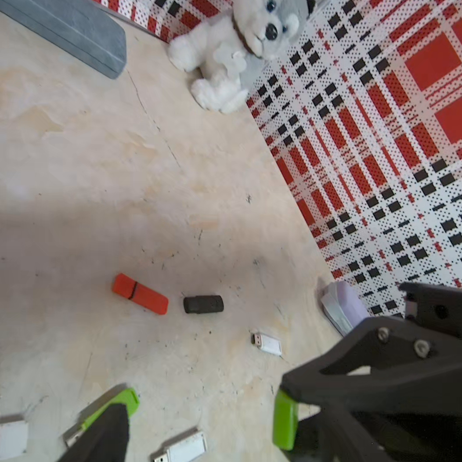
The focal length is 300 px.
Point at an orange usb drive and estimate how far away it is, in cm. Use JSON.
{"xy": [128, 288], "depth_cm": 27.3}
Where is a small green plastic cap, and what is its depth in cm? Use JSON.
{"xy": [286, 409], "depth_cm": 11.9}
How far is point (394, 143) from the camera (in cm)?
63.1
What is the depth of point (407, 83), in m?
0.60
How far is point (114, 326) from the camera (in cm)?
25.8
